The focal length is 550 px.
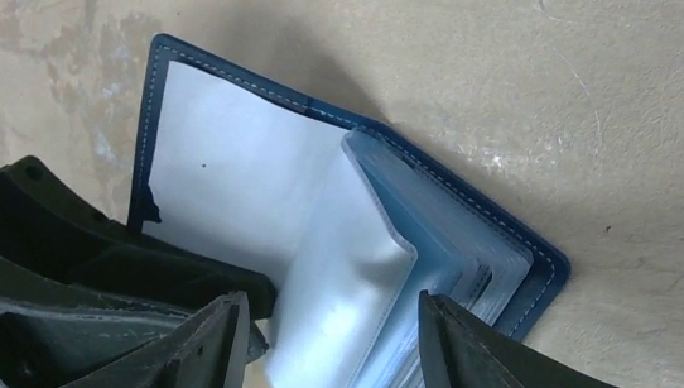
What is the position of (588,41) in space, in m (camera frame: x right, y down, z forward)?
(0.065, -0.040, 0.143)

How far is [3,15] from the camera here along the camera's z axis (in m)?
0.369

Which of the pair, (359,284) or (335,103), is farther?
(335,103)

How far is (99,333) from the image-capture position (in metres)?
0.185

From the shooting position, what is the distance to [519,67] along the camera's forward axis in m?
0.156

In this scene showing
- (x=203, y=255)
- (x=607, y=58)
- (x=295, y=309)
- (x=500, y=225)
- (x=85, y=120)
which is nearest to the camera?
(x=607, y=58)

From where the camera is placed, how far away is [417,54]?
0.176 m

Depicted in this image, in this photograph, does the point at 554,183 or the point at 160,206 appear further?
the point at 160,206

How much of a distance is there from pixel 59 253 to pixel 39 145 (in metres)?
0.181

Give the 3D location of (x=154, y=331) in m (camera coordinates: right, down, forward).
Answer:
(-0.064, 0.047, 0.187)

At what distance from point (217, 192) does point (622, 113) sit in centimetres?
13.6

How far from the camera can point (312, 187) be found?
194 millimetres

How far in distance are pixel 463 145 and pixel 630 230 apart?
53 millimetres

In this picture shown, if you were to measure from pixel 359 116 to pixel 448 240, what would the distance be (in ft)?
0.191

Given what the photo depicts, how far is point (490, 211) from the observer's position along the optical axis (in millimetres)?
166

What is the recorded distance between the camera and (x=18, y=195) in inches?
8.32

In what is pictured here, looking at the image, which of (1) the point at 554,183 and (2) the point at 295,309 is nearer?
(1) the point at 554,183

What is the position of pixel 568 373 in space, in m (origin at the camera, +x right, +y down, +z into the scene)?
(0.036, 0.028, 0.087)

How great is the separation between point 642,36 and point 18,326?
21.1 cm

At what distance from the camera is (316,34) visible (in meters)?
0.201

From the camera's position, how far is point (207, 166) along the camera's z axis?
0.199m

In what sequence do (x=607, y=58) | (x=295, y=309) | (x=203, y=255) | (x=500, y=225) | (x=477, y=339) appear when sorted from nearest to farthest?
1. (x=477, y=339)
2. (x=607, y=58)
3. (x=500, y=225)
4. (x=295, y=309)
5. (x=203, y=255)

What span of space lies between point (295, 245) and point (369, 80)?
0.215ft
